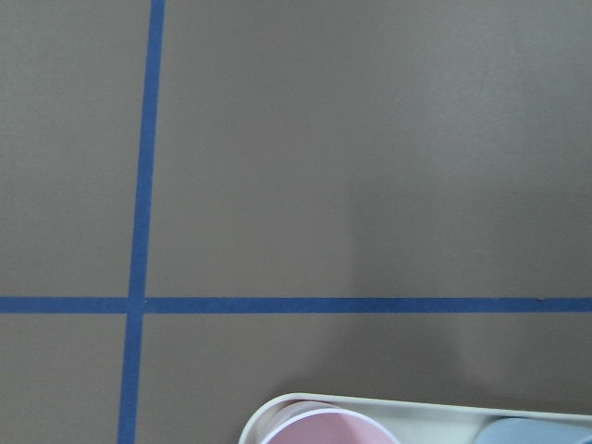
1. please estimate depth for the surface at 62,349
Around 256 millimeters
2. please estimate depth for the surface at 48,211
Around 274 millimeters
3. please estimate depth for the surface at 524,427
Around 233 millimeters
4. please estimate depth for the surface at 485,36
Around 338 millimeters
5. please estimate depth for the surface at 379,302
Around 281 millimeters
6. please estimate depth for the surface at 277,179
Around 294 millimeters
